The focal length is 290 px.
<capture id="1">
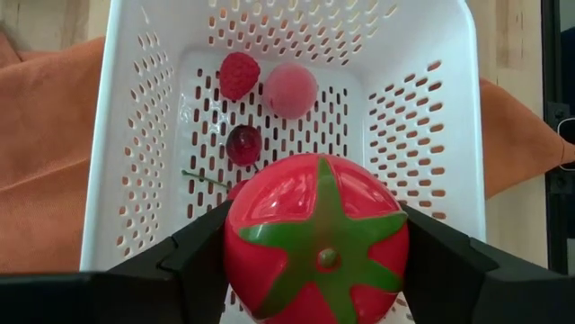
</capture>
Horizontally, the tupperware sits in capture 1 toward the left.
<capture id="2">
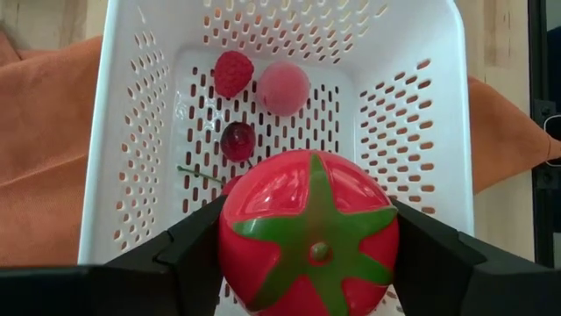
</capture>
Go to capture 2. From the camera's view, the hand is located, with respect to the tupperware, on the right.
